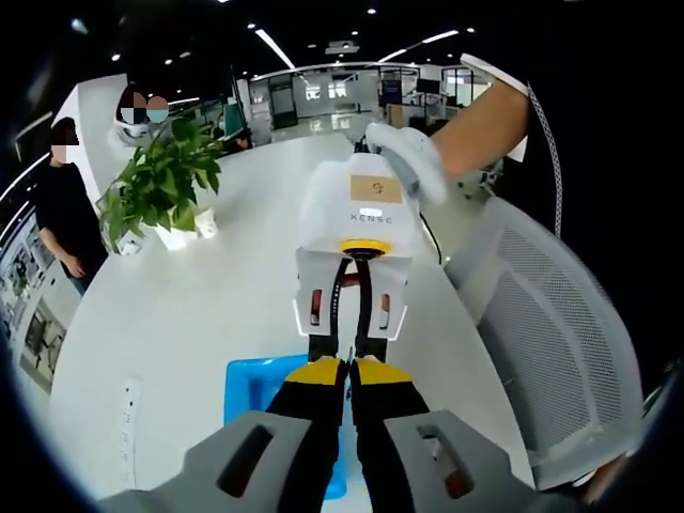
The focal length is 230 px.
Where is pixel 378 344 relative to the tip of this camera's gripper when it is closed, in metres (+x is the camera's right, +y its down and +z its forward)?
(0.021, 0.006, 0.043)

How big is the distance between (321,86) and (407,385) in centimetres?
559.1

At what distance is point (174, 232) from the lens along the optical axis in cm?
48.1

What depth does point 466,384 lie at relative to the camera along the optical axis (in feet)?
0.743

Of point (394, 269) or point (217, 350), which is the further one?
point (217, 350)

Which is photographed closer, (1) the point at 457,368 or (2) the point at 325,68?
(1) the point at 457,368

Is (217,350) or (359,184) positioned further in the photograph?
(217,350)

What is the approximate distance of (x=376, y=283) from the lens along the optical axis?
165 mm

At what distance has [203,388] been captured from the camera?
9.41 inches

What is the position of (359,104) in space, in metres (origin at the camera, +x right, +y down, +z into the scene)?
(0.312, -3.498, 4.298)

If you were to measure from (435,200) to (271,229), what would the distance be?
47.4 cm

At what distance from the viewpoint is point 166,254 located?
503 mm

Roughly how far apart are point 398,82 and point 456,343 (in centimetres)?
546.8

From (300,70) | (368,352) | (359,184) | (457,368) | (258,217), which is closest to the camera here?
(359,184)

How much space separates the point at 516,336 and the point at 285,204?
24.72 inches

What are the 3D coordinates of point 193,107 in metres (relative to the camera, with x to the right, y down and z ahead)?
(-3.577, -3.534, 3.517)

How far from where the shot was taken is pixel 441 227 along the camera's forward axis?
66.93 inches

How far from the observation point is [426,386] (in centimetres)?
23.5

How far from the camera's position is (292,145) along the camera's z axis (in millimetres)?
1264

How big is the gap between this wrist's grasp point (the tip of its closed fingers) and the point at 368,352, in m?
0.044

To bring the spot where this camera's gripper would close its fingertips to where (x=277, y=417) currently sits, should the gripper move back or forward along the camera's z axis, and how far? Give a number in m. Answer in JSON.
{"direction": "back", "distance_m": 0.062}

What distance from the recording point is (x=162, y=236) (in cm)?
47.9

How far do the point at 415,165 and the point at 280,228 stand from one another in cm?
46.4

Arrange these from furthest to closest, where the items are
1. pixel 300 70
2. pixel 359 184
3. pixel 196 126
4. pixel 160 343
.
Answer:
pixel 300 70, pixel 196 126, pixel 160 343, pixel 359 184

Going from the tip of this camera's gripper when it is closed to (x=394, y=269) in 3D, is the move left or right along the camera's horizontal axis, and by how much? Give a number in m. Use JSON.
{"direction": "right", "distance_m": 0.033}

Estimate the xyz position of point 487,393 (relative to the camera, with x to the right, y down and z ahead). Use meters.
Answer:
(0.183, 0.176, 0.208)

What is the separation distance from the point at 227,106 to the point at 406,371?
1.709 m
